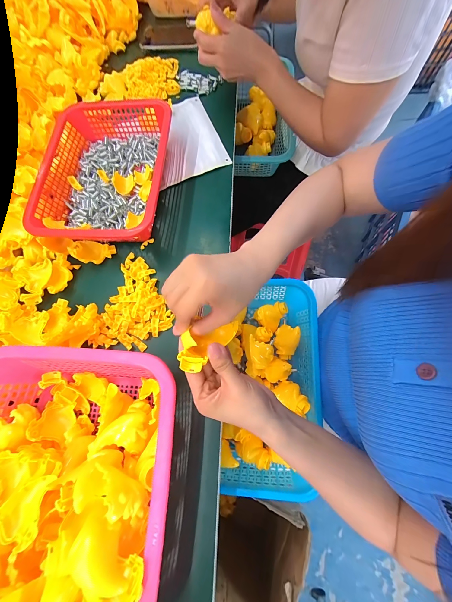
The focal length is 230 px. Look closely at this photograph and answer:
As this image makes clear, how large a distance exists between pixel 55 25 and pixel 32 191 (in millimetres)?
470

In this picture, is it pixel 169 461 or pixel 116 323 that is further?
pixel 116 323

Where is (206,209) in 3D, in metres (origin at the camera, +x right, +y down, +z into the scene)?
(-0.038, -0.174, 0.435)

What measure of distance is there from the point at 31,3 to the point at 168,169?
501 millimetres

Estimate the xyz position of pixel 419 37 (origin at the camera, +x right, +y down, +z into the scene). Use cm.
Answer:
(24.6, -33.5, 29.0)

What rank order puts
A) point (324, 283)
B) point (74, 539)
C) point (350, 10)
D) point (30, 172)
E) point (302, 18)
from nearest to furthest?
point (74, 539)
point (350, 10)
point (302, 18)
point (30, 172)
point (324, 283)

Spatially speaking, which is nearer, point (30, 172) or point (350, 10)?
point (350, 10)

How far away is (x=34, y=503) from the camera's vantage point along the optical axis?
24.1cm

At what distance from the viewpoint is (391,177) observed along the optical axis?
249mm

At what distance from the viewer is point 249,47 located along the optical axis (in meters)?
0.398

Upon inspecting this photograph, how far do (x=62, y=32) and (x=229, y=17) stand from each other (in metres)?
0.412

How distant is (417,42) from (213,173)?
321 mm

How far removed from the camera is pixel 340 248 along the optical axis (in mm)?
1208

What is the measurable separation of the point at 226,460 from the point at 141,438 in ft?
0.640

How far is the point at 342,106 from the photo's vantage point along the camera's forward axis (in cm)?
36.9

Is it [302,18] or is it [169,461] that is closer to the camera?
[169,461]

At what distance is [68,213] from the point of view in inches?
17.15

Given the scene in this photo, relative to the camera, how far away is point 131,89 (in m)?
0.517

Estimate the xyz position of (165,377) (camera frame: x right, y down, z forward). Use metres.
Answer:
(-0.068, 0.087, 0.258)

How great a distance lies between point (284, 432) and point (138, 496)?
16.3 cm

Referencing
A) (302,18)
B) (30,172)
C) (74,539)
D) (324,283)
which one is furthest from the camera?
(324,283)

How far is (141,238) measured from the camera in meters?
0.405

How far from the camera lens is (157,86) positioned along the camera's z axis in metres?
0.510
